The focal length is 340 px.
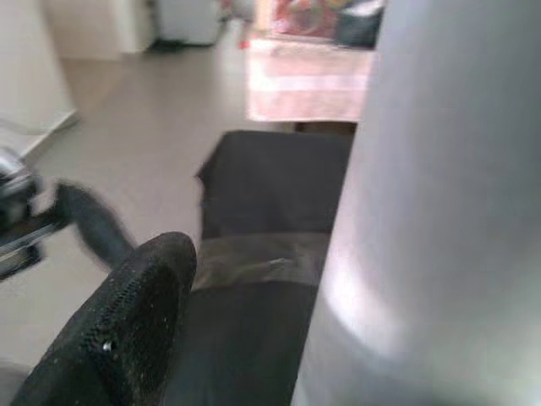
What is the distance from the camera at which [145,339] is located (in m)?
0.07

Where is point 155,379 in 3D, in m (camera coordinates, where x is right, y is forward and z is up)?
(-0.024, 0.067, -0.036)

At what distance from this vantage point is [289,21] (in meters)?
0.92

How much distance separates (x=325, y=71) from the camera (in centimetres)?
95.0

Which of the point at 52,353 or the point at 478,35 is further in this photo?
the point at 52,353

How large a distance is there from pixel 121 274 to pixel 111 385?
0.067ft

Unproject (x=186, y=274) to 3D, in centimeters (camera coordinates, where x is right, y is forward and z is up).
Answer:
(-2.2, 8.6, -1.9)

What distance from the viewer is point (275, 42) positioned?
91.6 centimetres

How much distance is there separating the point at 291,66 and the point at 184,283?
36.99 inches

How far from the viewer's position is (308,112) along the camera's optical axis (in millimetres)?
1010

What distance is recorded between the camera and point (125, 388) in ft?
0.20

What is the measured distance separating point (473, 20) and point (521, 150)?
0.054 feet

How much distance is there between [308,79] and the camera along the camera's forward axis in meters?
0.96

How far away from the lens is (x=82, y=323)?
0.203 feet

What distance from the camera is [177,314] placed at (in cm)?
7.9

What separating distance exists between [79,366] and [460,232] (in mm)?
63

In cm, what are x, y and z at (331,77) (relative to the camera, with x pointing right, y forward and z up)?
(16.3, 95.8, 34.3)
